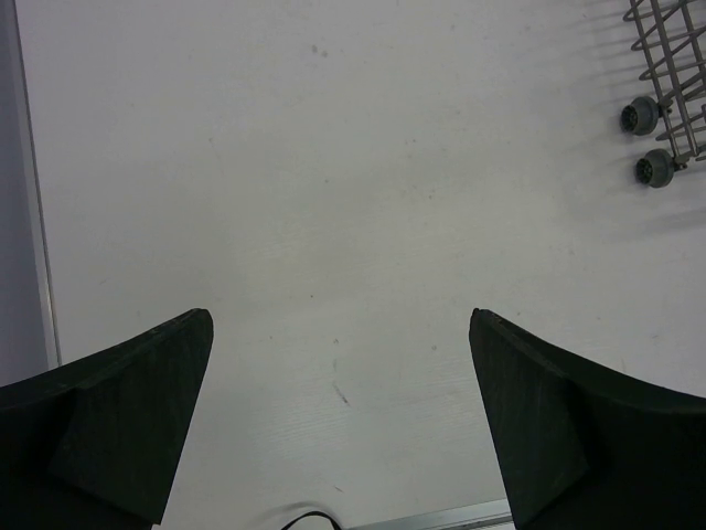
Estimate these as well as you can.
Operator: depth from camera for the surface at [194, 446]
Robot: Approximately 39.8 cm.
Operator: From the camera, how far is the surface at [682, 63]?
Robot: Its depth is about 41.1 cm.
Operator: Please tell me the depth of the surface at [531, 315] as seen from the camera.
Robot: That's 39.9 cm.
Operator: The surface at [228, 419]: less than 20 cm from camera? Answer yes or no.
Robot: no
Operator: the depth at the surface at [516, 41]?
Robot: It's roughly 42.2 cm from the lens.
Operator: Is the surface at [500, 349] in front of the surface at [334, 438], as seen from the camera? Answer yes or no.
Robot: yes
